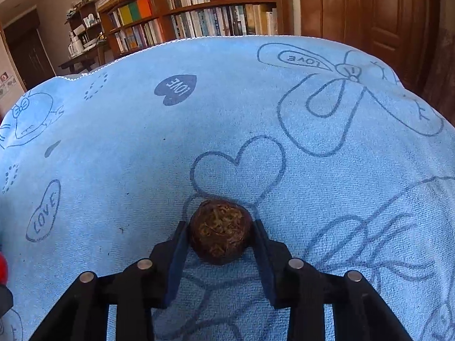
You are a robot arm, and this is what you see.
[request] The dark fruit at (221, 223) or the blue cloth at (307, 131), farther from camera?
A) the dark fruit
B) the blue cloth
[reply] B
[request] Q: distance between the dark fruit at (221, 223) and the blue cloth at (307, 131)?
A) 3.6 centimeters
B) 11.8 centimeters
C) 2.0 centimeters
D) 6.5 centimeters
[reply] B
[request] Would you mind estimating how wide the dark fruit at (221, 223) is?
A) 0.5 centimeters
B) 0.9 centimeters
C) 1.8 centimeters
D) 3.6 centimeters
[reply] D
